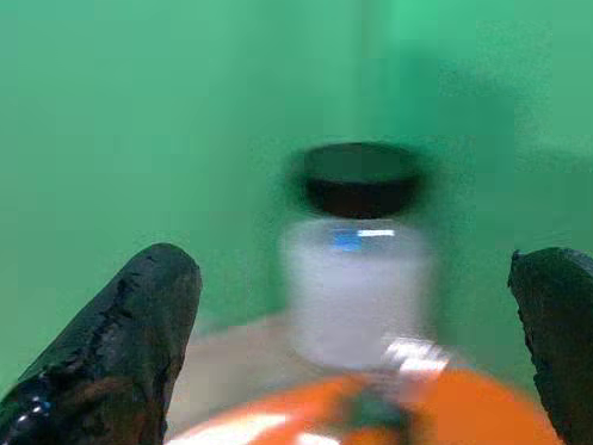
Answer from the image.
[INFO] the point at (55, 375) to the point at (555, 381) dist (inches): 3
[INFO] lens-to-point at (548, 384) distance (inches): 3
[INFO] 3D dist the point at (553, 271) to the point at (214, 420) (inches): 9
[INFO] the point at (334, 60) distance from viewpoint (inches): 16
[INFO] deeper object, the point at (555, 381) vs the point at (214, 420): point at (214, 420)
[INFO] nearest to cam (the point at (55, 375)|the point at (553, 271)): point at (55, 375)
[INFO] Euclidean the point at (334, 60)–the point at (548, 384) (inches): 14
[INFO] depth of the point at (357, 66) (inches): 16
